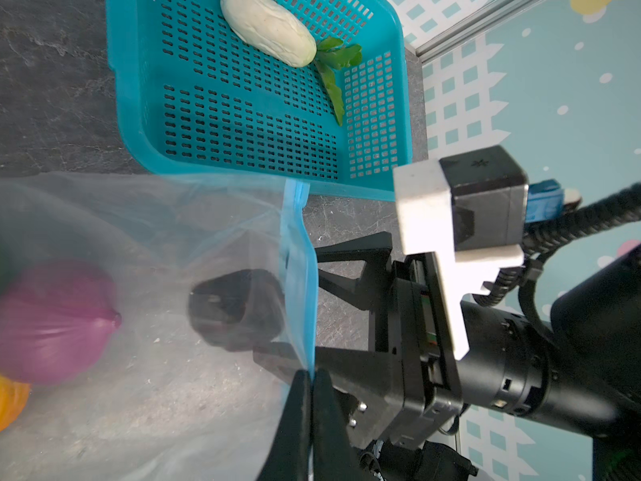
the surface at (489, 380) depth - 0.15 m
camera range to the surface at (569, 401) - 0.15 m
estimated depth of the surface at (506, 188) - 0.10 m
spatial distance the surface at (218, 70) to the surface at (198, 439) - 0.38 m
